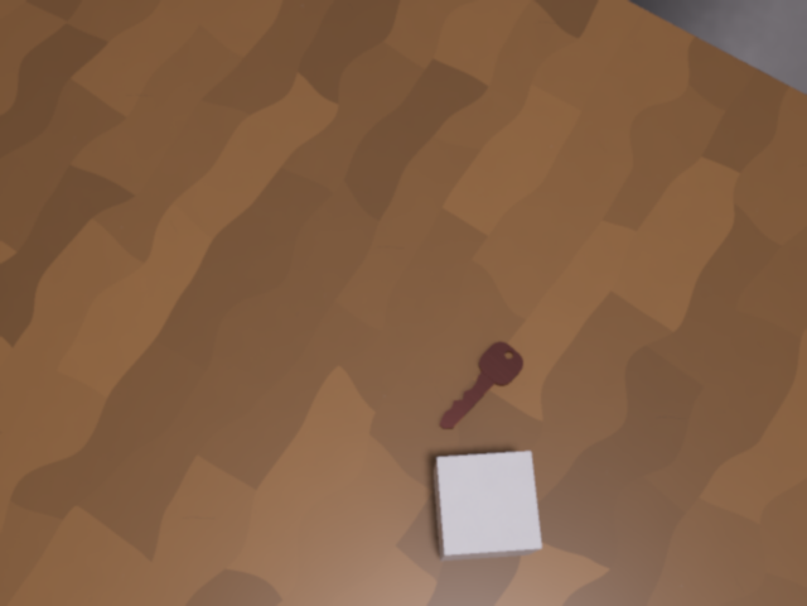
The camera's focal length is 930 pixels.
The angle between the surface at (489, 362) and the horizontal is 0°.
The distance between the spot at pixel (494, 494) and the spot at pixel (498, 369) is 7.3 cm.
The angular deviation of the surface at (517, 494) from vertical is 90°.
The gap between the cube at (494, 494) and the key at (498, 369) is 1.9 cm.
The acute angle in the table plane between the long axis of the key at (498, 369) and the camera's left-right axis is 47°.
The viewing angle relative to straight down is 19°.
